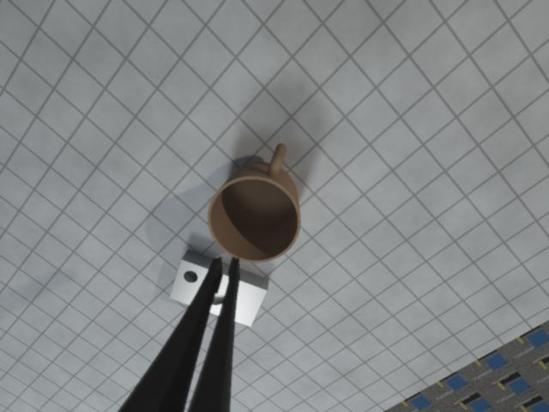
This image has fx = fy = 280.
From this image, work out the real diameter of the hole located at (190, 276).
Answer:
About 1.7 centimetres
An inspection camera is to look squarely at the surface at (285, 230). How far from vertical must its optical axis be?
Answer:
About 89°
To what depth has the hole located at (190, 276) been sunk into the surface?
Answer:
About 1.4 centimetres
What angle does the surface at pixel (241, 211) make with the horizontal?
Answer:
About 0°
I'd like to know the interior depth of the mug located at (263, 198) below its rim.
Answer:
About 6.5 centimetres
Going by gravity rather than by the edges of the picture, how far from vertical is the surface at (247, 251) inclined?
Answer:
About 0°
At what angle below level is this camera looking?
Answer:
About 70°
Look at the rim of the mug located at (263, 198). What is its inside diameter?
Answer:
About 7.9 centimetres
